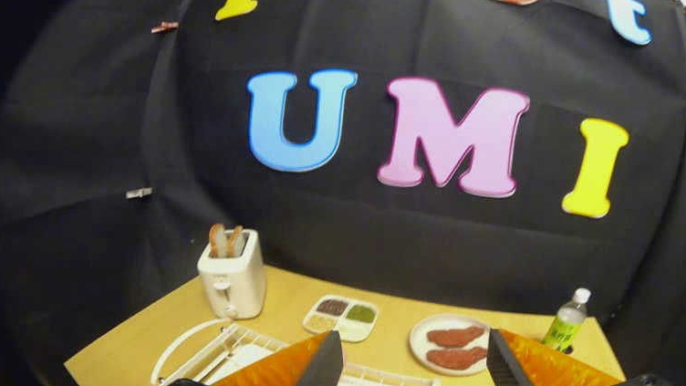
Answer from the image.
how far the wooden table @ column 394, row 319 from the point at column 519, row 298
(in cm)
They're about 37.7 cm apart.
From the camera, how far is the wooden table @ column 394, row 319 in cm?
I'd estimate 61.0 cm.
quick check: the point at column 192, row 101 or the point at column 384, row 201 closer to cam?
The nearer one is the point at column 384, row 201.
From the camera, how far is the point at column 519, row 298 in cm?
Looks like 67.2 cm.
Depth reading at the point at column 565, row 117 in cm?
Looks like 56.0 cm.
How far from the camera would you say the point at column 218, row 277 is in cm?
Approximately 54.4 cm.
